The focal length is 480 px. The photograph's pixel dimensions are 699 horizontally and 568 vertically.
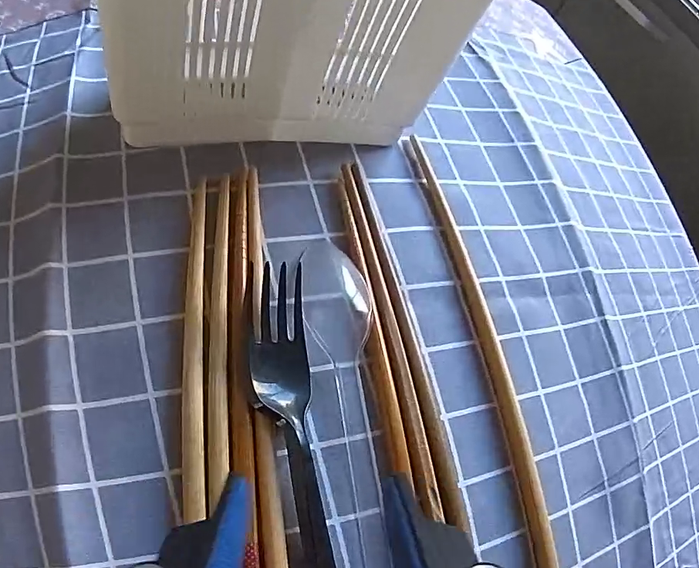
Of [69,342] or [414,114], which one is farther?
[414,114]

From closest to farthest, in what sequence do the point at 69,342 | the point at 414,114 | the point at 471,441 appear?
the point at 69,342
the point at 471,441
the point at 414,114

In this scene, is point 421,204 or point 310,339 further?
point 421,204

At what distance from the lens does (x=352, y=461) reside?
0.160 metres

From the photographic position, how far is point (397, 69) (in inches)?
7.02

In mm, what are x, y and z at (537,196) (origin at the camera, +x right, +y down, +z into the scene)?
(104, -52, 248)

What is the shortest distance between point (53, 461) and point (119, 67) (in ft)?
0.463

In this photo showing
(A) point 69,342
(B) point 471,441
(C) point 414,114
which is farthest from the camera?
(C) point 414,114

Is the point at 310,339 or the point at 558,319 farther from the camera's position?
the point at 558,319

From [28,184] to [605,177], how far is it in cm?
33.3

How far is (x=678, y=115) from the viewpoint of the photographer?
1.897 ft

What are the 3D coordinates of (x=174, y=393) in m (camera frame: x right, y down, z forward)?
(-0.060, 0.036, 0.152)

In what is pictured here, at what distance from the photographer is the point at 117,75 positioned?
0.150 metres

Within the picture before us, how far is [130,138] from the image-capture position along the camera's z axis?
7.25 inches

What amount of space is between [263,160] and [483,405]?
14.0 cm

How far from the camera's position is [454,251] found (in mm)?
211

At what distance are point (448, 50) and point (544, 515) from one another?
190 mm

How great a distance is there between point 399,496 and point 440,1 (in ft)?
0.519

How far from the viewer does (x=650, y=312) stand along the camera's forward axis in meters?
0.246

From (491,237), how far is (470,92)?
110 millimetres

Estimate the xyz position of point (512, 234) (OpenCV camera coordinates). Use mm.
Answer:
(82, -27, 230)

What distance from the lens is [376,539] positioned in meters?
0.150

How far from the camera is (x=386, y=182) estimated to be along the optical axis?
21.9 cm
